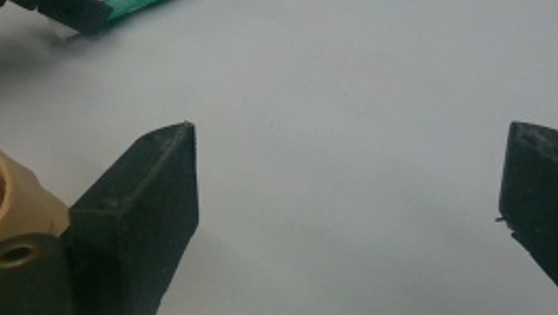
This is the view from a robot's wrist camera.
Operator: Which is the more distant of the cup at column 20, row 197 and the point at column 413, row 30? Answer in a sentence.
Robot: Of the cup at column 20, row 197 and the point at column 413, row 30, the camera is farther from the point at column 413, row 30.
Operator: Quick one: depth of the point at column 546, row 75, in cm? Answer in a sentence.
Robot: The point at column 546, row 75 has a depth from the camera of 21 centimeters.
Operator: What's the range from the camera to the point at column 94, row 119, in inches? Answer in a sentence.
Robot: The point at column 94, row 119 sits 11 inches from the camera.
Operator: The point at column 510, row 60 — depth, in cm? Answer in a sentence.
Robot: The z-distance from the camera to the point at column 510, row 60 is 22 centimeters.
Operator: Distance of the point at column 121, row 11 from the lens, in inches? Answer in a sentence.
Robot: Seen from the camera, the point at column 121, row 11 lies at a depth of 12 inches.
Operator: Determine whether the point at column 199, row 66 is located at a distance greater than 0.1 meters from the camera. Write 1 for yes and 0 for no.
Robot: 1
